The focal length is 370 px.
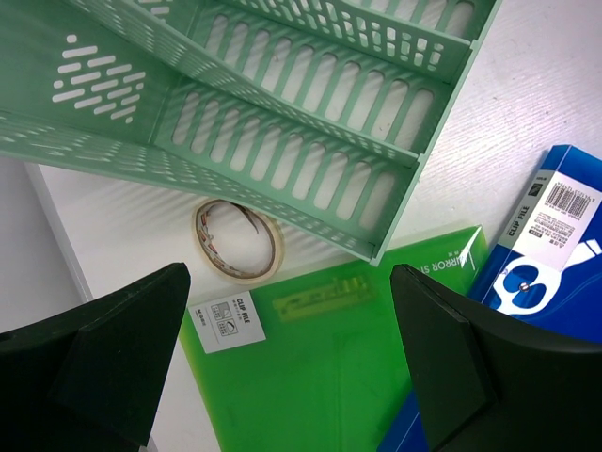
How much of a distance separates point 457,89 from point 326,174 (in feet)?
0.464

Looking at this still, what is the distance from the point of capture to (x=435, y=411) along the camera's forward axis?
0.103m

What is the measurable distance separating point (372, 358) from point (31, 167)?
44.5 centimetres

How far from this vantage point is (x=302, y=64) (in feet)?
1.145

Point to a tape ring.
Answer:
(237,240)

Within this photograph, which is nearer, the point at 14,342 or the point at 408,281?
the point at 14,342

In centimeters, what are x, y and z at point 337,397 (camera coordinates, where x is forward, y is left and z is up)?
(36.0, -3.3, -16.4)

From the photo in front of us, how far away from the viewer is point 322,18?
301 mm

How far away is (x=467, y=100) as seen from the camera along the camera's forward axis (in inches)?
12.64

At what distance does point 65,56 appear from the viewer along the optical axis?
0.251m

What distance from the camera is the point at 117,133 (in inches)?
12.92

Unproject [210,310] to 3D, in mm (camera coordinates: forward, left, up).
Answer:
(375, 95, -81)

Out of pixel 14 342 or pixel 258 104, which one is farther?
pixel 258 104

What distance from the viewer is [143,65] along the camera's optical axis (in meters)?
0.322

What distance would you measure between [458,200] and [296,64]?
19.7cm

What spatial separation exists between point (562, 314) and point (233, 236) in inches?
11.91

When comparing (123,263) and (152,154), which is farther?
(123,263)

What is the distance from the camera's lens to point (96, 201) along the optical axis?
1.350ft

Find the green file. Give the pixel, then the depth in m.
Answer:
[348, 368], 0.355 m
